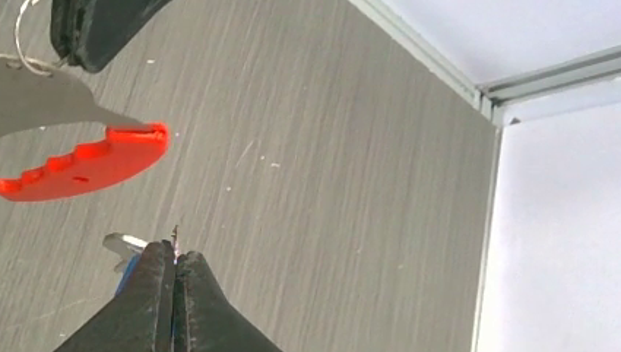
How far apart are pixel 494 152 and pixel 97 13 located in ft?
2.78

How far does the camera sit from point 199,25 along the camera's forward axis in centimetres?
60.0

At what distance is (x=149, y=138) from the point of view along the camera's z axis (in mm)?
187

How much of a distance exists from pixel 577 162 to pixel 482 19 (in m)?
0.22

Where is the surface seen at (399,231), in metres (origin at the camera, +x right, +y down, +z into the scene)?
(0.099, 0.065, 0.770)

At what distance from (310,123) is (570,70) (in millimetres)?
444

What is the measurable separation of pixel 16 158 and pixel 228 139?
0.21 metres

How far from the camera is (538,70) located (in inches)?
38.29

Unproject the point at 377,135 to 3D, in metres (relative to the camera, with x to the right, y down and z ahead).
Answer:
(0.074, -0.047, 0.769)

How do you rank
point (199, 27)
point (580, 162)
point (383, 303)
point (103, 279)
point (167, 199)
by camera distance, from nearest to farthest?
point (103, 279) → point (167, 199) → point (199, 27) → point (383, 303) → point (580, 162)

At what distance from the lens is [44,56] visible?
479 millimetres

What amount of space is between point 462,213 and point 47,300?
572 mm

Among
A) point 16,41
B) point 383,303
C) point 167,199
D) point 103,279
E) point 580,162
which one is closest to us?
point 16,41

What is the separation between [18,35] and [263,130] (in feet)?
0.85

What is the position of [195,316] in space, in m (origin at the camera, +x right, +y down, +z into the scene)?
(-0.018, 0.022, 0.097)

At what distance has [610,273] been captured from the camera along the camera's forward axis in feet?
2.64

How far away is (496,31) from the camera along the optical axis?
3.023 ft

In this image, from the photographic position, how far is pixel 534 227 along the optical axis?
0.90 m

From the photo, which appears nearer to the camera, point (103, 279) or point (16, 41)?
point (16, 41)

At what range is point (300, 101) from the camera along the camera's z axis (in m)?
0.68

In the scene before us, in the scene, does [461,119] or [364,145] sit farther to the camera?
[461,119]

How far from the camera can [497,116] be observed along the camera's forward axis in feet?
3.27

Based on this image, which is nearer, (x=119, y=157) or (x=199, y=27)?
(x=119, y=157)
